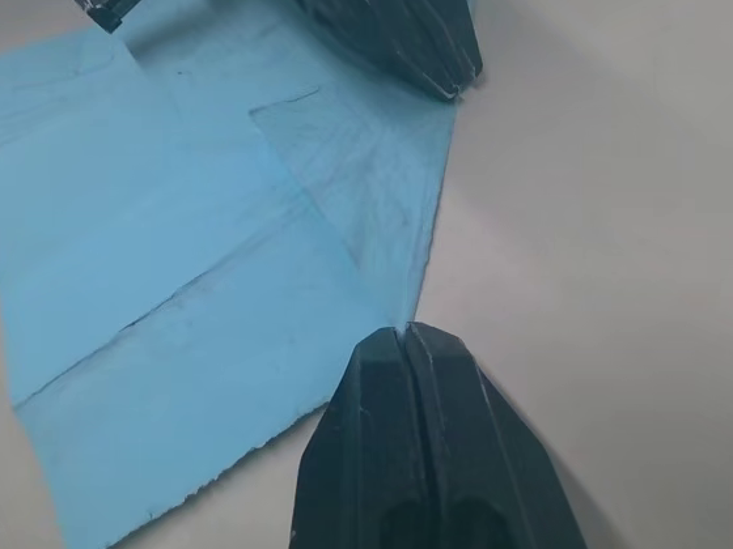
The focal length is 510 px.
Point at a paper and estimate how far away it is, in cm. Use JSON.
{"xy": [193, 198], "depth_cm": 12.3}
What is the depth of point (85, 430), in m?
0.10
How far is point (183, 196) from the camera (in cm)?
12.3
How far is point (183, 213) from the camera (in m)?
0.12
